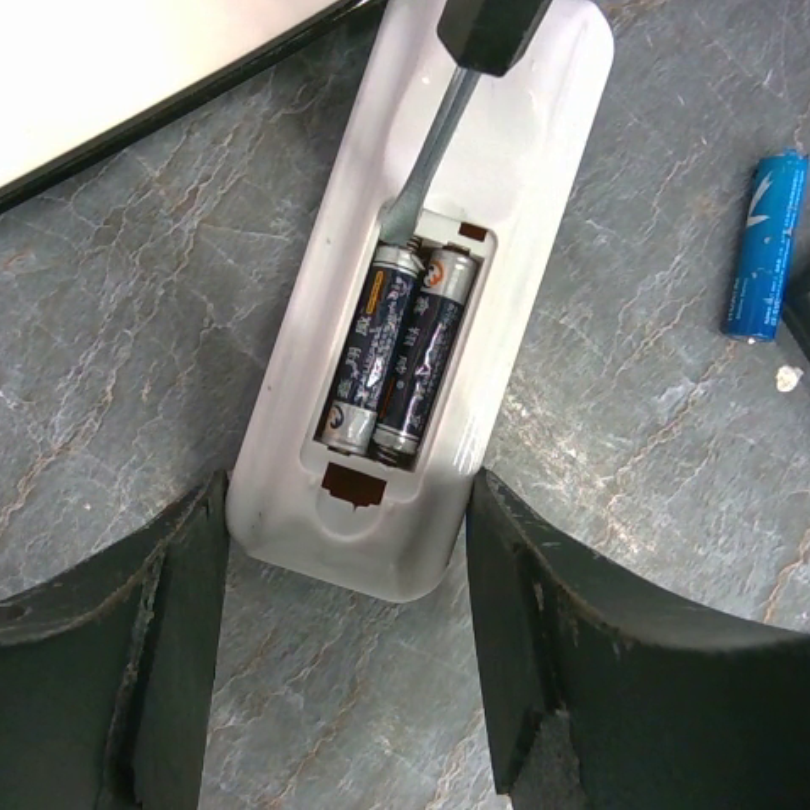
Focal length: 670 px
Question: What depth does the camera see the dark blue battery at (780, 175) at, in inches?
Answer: 5.9

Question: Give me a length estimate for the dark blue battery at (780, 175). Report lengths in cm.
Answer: 4.3

